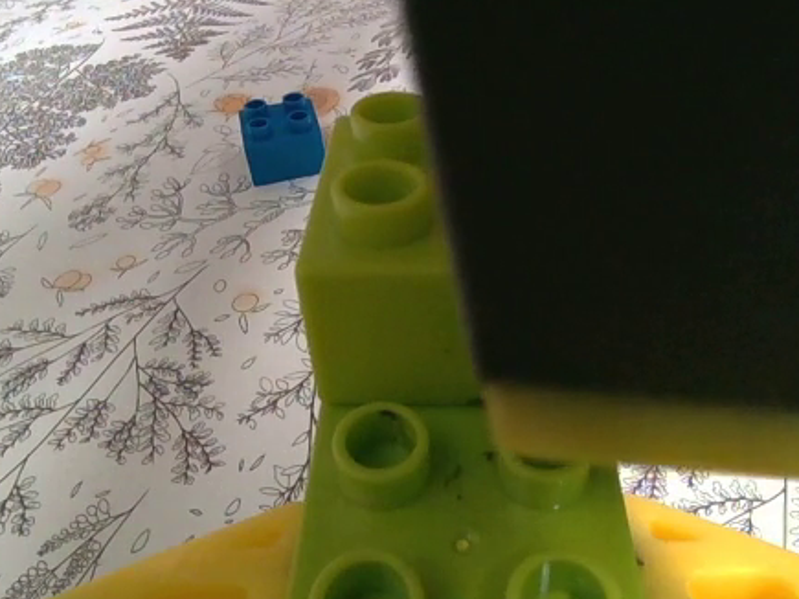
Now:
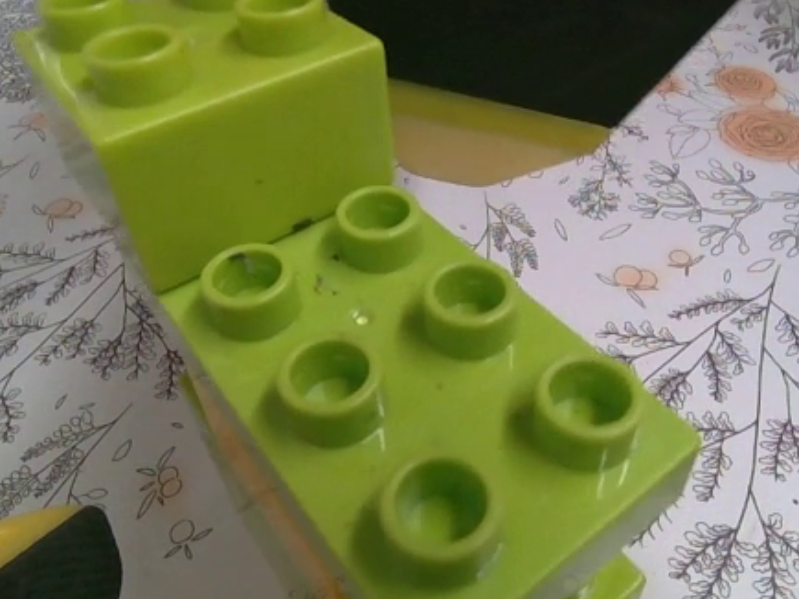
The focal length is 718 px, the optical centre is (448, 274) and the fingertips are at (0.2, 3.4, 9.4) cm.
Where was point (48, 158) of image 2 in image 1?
[55, 228]
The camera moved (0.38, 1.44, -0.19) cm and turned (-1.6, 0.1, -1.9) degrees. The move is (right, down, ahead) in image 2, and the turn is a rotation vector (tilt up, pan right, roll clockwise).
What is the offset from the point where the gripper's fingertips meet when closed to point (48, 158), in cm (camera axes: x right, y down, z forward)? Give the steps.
Match in image 1: (55, 228)
Lens distortion: small
With the camera's turn undone = (55, 228) rotated by (1.6, -0.1, 1.9) degrees = (54, 195)
Shift in y = 195 - 158 = 37 px
Pixels from centre = 195 - 274 = -79 px
Depth = (focal length × move down - pixels from centre × move ahead) / shift = (718 × 1.44 - (-79) × (-0.19)) / 37 = (1033.92 - 15.01) / 37 = 1018.91 / 37 = 27.5 cm
Right of the camera ≈ -15.5 cm
Down from the camera ≈ -4.5 cm
From the fingertips = (right, down, depth) - fingertips = (-15.5, -4.5, 27.5) - (0.2, 3.4, 9.4) = (-15.7, -7.9, 18.1) cm
If I closed now, would that point be between the fingertips? no
